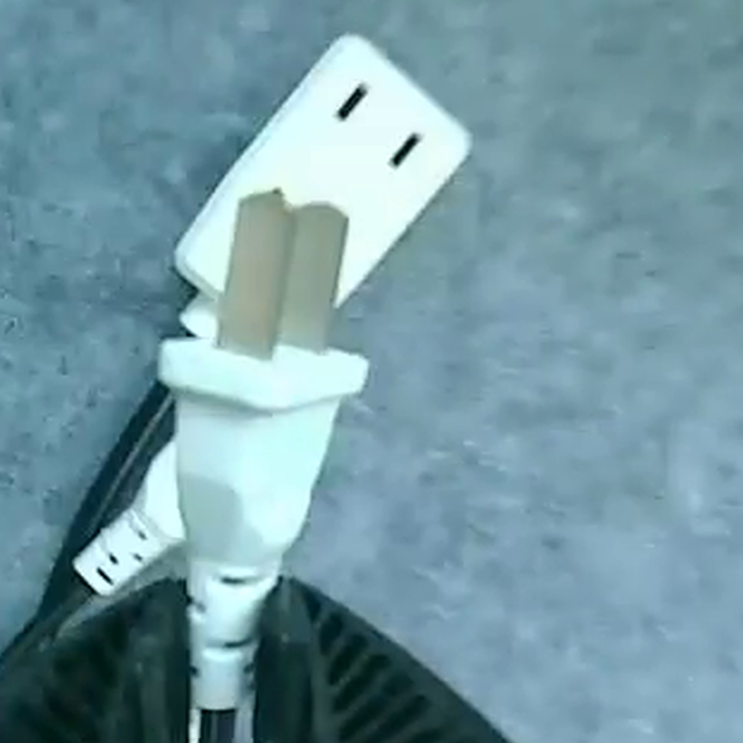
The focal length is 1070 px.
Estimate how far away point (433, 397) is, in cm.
19.9
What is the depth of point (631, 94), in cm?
19.1
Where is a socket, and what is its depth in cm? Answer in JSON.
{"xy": [333, 163], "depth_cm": 17.2}
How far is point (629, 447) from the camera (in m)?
0.201
